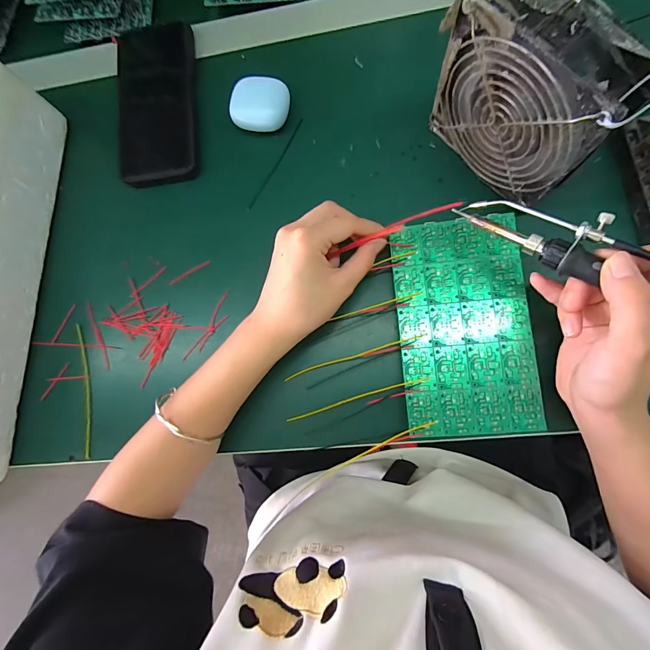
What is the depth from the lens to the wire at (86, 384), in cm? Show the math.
Edge pixels: (80, 325), (88, 460)
Actual size parallel to the image plane ≈ 13.0 cm
Size in pixels = √((88 − 80)² + (460 − 325)²) = 135 px
Focal length ≈ 350 px
Distance = focal length × actual size / size in pixels = 350 × 13.0 / 135 = 33.7 cm
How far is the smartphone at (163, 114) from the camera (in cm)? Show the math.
Edge pixels: (153, 25), (161, 184)
Actual size parallel to the image plane ≈ 15.9 cm
Size in pixels = √((161 − 153)² + (184 − 25)²) = 159 px
Distance = focal length × actual size / size in pixels = 350 × 15.9 / 159 = 35.0 cm
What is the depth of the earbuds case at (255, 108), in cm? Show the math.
Edge pixels: (229, 104), (290, 104)
Actual size parallel to the image plane ≈ 5.8 cm
Size in pixels = 290 − 229 = 61 px
Distance = focal length × actual size / size in pixels = 350 × 5.8 / 61 = 33.3 cm
